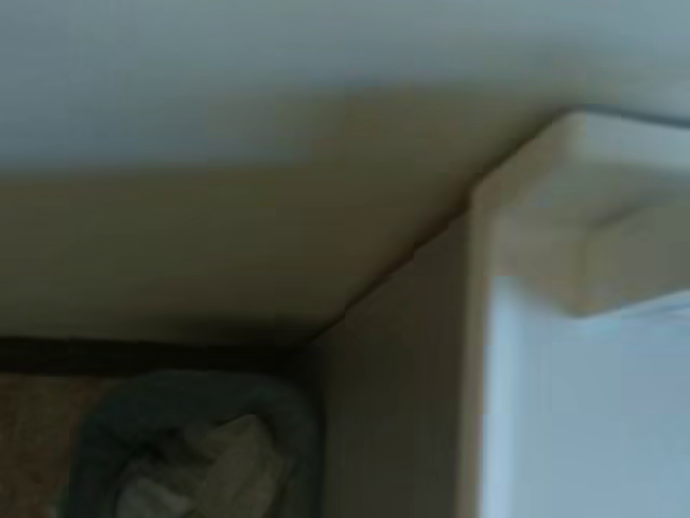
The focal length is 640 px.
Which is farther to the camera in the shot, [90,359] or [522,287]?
[90,359]

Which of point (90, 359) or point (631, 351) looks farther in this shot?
point (90, 359)

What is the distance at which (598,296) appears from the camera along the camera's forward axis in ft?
0.996

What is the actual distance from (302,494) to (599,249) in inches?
20.48

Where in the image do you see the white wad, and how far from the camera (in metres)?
(210,475), 0.784 metres

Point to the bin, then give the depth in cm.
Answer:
(162, 397), 67.8 cm

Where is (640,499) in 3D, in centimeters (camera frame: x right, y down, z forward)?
(13.0, 10.7, 29.4)

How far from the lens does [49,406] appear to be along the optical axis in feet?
3.136

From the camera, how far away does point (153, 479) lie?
786 mm

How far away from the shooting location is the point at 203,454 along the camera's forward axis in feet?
2.611

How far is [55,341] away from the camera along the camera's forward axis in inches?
31.90

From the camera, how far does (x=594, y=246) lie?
31.0cm

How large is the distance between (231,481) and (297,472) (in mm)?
94

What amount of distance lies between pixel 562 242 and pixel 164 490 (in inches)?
25.20

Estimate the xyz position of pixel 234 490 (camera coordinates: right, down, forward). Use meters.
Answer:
(-0.142, 0.269, 0.771)

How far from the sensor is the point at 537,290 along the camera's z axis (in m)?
0.306

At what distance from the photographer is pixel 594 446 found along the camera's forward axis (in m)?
0.296

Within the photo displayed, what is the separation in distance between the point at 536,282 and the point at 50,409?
2.831 feet
